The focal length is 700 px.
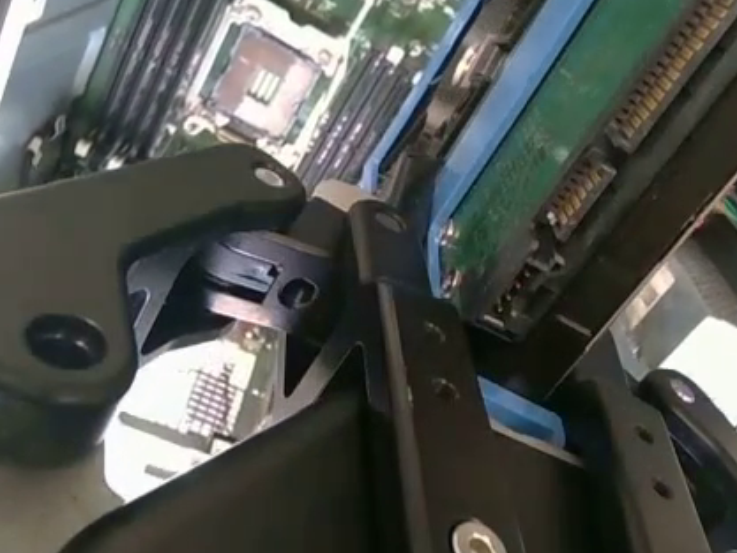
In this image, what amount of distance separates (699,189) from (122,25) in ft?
1.350

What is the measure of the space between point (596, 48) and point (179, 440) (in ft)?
1.147

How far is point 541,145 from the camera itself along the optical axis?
108 mm

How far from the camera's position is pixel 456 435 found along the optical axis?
7.9cm

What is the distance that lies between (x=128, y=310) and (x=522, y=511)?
5.1cm

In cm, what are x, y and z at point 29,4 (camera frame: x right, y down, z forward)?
(-14.0, -11.3, 29.8)

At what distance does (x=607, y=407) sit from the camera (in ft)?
0.325

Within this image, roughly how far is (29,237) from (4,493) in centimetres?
2.8

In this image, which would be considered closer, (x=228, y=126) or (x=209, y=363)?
(x=228, y=126)

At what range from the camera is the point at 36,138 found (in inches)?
16.71

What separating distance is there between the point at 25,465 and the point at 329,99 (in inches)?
15.51

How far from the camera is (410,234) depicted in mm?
119

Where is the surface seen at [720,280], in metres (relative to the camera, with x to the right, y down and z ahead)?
(0.212, 0.003, 0.404)

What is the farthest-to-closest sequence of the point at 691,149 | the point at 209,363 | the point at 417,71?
the point at 209,363 → the point at 417,71 → the point at 691,149

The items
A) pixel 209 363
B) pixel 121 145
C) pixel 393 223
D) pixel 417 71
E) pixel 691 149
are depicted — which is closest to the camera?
pixel 691 149

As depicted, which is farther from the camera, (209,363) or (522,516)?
(209,363)

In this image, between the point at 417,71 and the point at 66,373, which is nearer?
the point at 66,373

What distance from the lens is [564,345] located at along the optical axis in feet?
0.353

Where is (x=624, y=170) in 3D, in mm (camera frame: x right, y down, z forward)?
(36, -15, 94)

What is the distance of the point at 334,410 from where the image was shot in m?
0.086

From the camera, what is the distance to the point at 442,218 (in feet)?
0.423

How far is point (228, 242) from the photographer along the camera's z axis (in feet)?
0.342

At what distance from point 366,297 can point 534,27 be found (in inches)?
2.53
